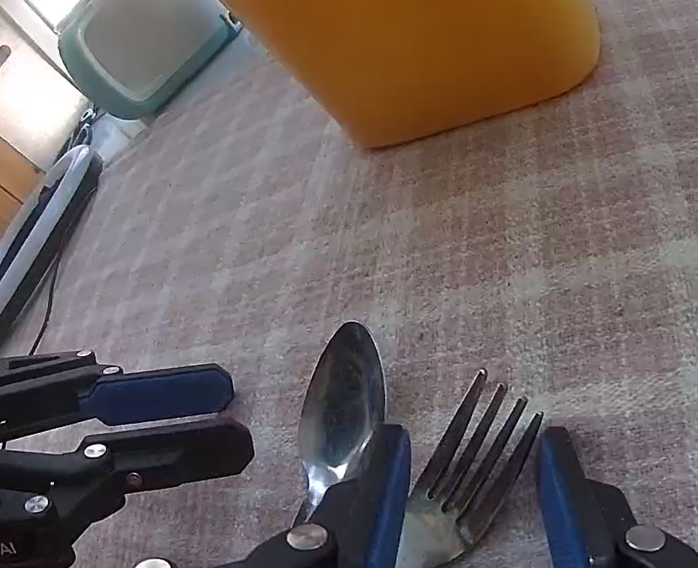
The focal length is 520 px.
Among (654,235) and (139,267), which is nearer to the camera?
(654,235)

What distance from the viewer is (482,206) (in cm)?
17.4

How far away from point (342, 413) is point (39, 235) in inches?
16.45

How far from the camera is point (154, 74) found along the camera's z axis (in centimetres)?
46.9

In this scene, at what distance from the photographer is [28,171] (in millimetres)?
651

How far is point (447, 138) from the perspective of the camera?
0.669 feet

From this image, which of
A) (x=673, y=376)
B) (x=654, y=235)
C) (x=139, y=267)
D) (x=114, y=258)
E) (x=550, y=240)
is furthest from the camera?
(x=114, y=258)

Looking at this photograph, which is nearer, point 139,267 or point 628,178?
point 628,178

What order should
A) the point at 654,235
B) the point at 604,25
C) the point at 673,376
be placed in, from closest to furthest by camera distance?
1. the point at 673,376
2. the point at 654,235
3. the point at 604,25

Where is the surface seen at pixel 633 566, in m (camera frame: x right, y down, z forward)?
(0.042, 0.044, 0.062)

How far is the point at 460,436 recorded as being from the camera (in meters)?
0.131

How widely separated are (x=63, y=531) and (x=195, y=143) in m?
0.308

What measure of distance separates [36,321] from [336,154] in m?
0.333

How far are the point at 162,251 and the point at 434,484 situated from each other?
23.2cm

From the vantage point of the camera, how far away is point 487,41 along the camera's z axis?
163 mm

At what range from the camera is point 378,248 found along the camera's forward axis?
192mm

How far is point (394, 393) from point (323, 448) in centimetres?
2.8

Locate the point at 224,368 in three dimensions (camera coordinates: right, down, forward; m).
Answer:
(-0.052, 0.034, 0.209)

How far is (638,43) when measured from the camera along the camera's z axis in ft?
0.570

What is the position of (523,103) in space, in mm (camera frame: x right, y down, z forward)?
(65, -71, 185)

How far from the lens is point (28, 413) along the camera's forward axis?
16.6 centimetres

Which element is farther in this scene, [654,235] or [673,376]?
[654,235]

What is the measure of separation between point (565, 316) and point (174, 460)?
11.9 centimetres
